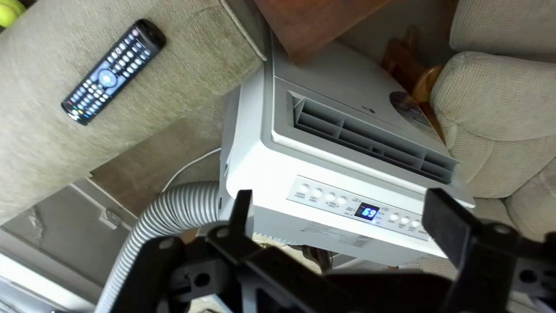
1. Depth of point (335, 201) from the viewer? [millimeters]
About 539mm.
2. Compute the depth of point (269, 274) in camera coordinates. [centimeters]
Close to 8.6cm.
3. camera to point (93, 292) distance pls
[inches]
That's 49.7in.
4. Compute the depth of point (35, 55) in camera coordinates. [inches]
It's 19.9in away.
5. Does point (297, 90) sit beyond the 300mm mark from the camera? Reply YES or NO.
YES
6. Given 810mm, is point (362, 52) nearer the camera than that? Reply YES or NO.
NO
